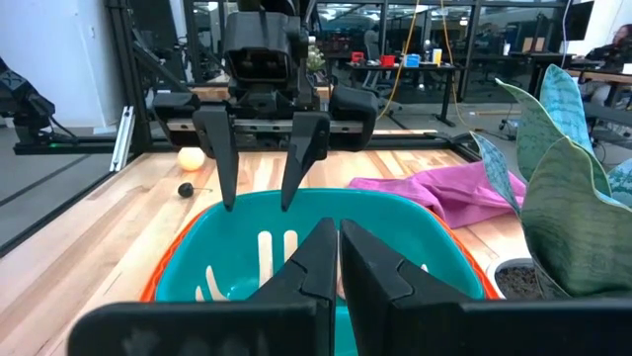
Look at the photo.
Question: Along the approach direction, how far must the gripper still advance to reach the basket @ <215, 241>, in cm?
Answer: 16.5 centimetres.

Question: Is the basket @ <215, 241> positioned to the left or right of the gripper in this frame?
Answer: Left, as far as I can tell.

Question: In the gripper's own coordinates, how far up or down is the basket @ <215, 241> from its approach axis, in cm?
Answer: Go 10.6 centimetres down.

